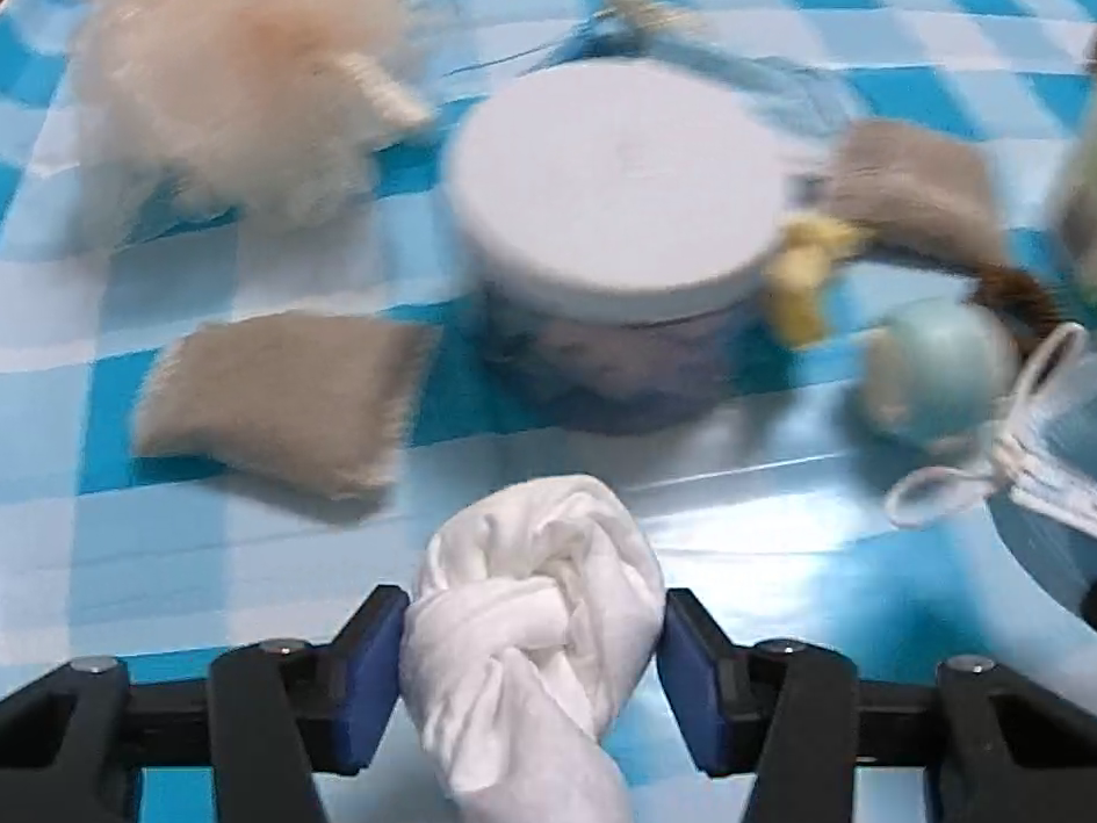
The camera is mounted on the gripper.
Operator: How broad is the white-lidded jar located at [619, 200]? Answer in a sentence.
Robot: It measures about 8.6 centimeters.
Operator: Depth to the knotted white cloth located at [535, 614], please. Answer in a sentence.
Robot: It's about 13.6 centimeters away.
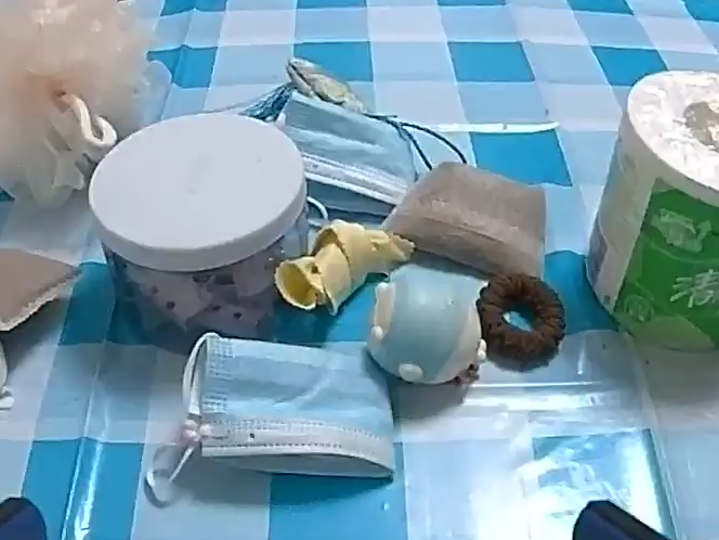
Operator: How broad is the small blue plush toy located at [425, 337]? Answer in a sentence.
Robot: It measures about 4.8 centimeters.
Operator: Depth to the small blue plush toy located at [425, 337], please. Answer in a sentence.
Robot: It's about 33.3 centimeters away.
